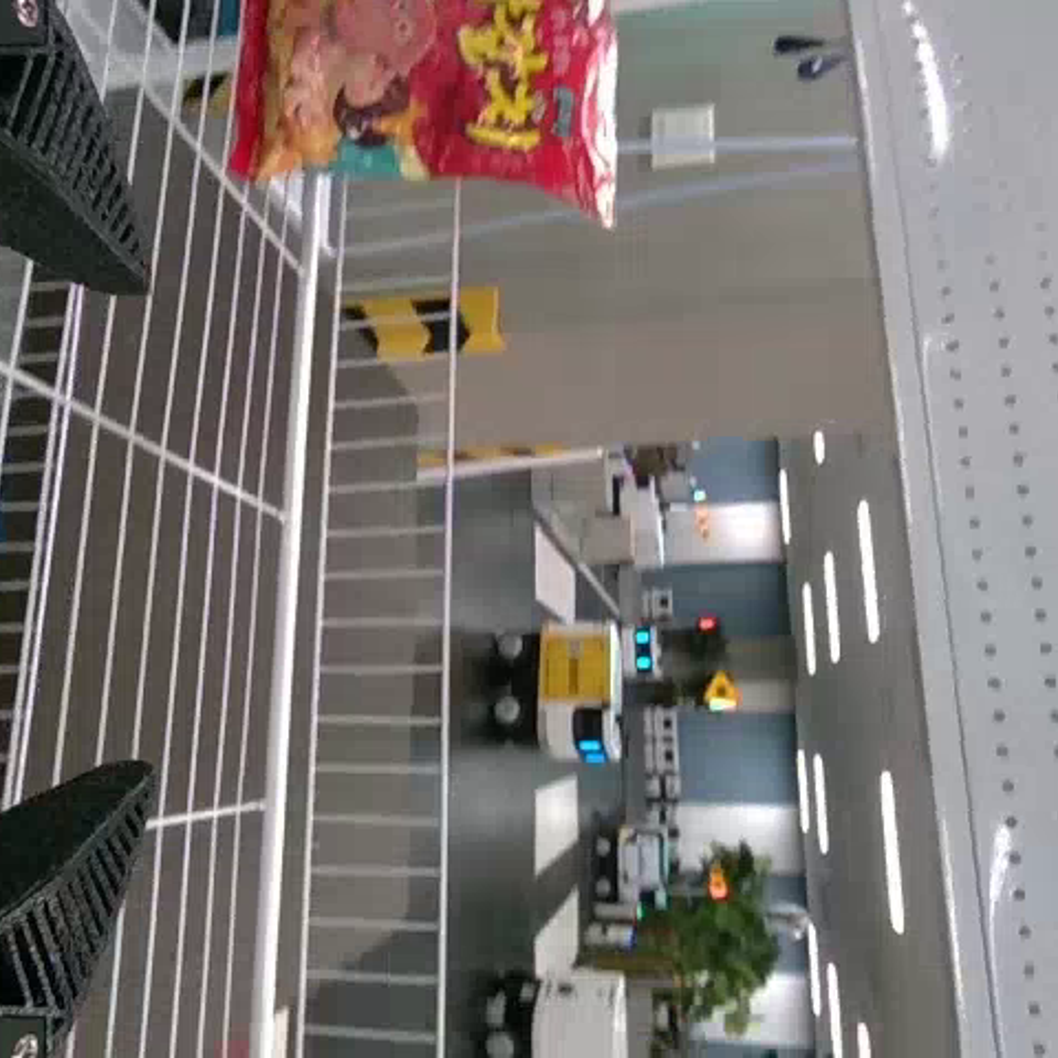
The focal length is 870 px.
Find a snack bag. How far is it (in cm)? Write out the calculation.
Position in the image: (411, 89)
Edge pixels: (236, 81), (614, 113)
Apparent size = √((614 − 236)² + (113 − 81)²) = 379 px
Physical size ≈ 22.2 cm
Depth = focal length × physical size ÷ apparent size = 870 × 22.2 ÷ 379 = 51.0 cm
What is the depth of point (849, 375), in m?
1.869
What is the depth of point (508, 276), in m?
1.686
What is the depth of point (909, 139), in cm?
49.1
